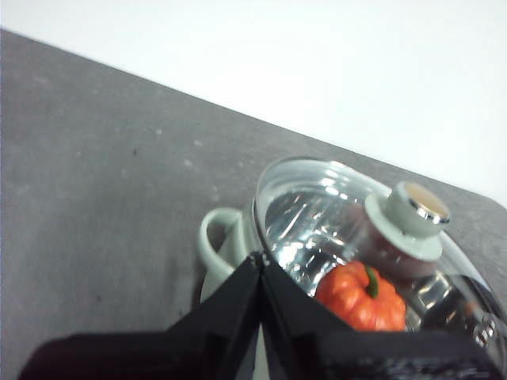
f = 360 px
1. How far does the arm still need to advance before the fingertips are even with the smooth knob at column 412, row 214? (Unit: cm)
approx. 12.5 cm
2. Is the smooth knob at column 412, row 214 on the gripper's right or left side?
right
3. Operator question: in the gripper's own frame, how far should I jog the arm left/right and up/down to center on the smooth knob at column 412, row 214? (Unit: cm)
right 11.1 cm / down 3.7 cm
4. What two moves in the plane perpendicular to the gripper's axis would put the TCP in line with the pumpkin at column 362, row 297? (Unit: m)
right 0.084 m / down 0.113 m
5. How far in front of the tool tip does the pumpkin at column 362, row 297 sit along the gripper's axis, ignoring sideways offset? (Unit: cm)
approx. 13.1 cm
